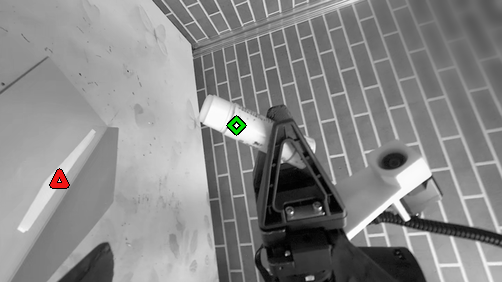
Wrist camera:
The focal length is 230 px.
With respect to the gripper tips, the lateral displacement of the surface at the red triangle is 0.181 m to the left.
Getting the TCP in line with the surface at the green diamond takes 0.013 m to the right and 0.006 m up.
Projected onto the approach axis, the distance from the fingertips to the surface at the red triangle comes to 0.145 m.
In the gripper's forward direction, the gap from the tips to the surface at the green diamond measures 0.090 m.
